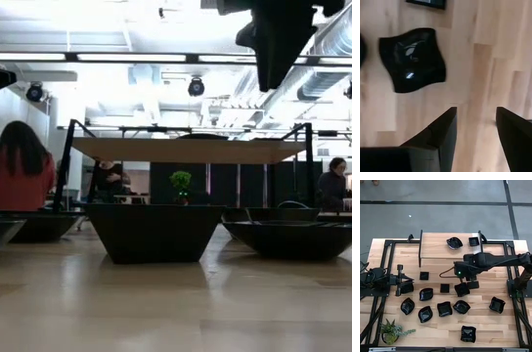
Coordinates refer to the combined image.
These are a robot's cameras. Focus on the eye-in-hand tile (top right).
Input: Going 7 cm along the direction the fingers point: short of the wavy plate at (x=414, y=57) still? (Y/N)
Output: Y
Input: You're trying to reach the wavy plate at (x=414, y=57). Move left or right?
Output: Measured against the claw, the wavy plate at (x=414, y=57) lies left.
Input: Homework: given the wrist camera view, must the robot's hand move up or down to point directly at the wavy plate at (x=414, y=57)?
Output: For the jaws to point directly at the wavy plate at (x=414, y=57), the camera frame direction is up.
